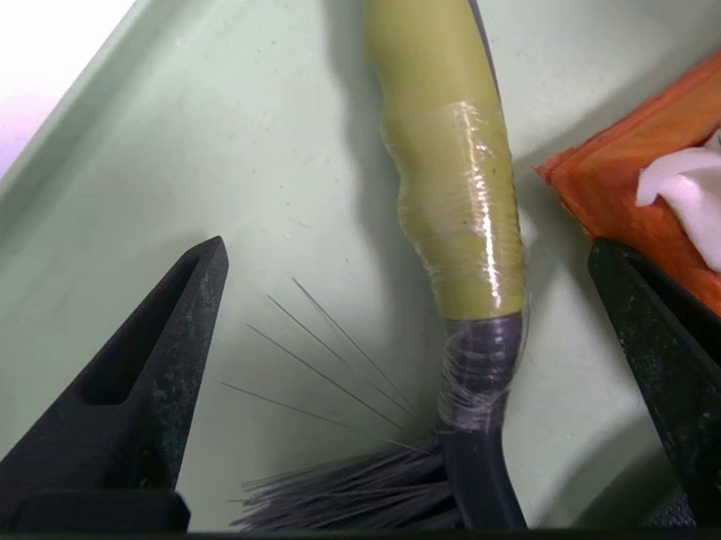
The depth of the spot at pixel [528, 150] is 136 mm.
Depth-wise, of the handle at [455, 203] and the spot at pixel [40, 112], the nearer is the handle at [455, 203].
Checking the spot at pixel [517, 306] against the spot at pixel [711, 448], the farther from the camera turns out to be the spot at pixel [517, 306].
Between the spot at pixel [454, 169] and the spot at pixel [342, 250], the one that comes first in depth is the spot at pixel [454, 169].
